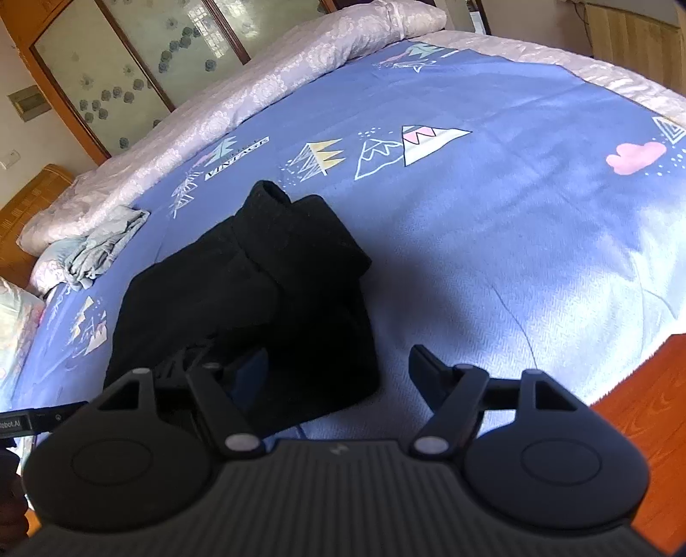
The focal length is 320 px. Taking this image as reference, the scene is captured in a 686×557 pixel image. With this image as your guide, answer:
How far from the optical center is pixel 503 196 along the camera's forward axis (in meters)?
0.252

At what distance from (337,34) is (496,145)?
772 mm

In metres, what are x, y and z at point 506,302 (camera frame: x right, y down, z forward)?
(0.113, 0.018, 0.191)

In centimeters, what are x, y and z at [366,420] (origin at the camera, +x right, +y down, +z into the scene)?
(1.9, 9.0, 18.5)

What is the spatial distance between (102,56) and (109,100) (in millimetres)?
388

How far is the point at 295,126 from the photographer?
626mm

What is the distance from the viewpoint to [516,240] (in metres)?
0.219

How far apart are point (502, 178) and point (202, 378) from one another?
29.5 centimetres

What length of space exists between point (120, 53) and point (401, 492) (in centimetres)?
277.7

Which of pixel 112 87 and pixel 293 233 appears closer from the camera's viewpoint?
pixel 293 233

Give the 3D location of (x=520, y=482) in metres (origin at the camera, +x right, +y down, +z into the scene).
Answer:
(0.033, 0.037, 0.041)

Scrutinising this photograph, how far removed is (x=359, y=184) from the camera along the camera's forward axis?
14.33 inches

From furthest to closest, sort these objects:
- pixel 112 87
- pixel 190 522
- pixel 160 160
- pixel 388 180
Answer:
pixel 112 87
pixel 160 160
pixel 388 180
pixel 190 522

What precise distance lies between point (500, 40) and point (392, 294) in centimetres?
76.3

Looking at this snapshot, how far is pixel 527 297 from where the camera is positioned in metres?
0.185

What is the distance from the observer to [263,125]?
74.7 cm

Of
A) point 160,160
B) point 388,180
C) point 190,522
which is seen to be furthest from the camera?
point 160,160

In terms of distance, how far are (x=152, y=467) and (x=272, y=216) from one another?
202mm

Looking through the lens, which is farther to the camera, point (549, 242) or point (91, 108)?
point (91, 108)

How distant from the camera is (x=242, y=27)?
1.709 metres

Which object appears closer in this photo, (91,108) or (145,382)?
(145,382)

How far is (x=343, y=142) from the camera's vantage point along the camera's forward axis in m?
0.467

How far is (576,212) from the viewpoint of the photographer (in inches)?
7.99
